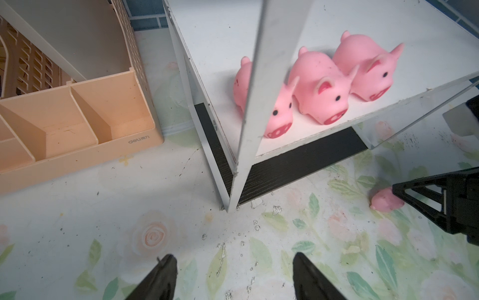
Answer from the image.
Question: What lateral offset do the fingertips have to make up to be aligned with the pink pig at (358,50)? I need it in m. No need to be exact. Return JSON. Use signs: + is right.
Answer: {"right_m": 0.09}

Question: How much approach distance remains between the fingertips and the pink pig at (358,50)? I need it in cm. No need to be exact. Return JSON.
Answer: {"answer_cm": 8}

